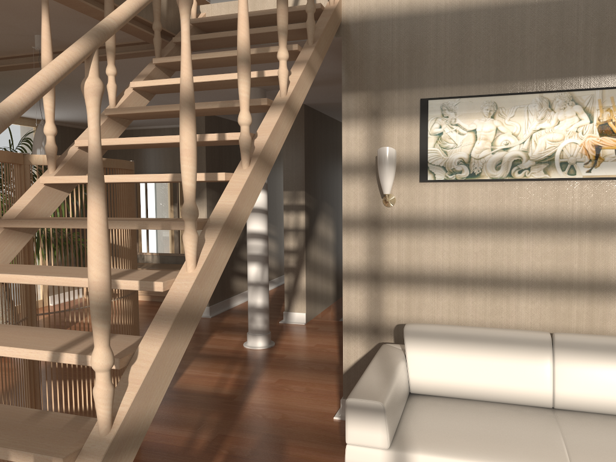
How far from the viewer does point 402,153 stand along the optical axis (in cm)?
321

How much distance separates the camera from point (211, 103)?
2428mm

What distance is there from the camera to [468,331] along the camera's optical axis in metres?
2.76

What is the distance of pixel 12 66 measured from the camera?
3.96m

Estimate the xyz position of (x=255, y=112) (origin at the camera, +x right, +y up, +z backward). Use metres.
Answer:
(-0.25, 0.57, -2.56)

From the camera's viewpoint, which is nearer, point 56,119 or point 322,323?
point 322,323

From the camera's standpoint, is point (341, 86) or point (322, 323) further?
point (322, 323)

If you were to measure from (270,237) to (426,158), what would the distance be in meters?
5.10

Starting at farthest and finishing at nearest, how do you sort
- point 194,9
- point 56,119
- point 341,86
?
point 56,119
point 341,86
point 194,9

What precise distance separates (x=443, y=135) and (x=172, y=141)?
162cm

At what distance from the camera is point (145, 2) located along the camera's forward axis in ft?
4.59

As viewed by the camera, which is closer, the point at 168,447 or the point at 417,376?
the point at 417,376

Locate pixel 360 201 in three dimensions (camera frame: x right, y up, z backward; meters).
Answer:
(0.33, 0.18, -3.31)

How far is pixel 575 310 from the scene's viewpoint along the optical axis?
117 inches

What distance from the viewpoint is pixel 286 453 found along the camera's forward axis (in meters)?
2.97

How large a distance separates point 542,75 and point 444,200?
2.84ft

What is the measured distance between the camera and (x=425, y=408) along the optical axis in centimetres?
260

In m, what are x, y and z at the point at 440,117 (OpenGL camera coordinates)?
(0.77, 0.66, -3.12)

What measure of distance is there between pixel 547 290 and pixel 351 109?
156cm

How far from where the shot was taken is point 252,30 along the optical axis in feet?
9.87

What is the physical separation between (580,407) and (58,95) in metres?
5.00

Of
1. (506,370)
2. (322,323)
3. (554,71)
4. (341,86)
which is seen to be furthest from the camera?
(322,323)

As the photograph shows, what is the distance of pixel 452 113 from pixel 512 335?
1.29 metres
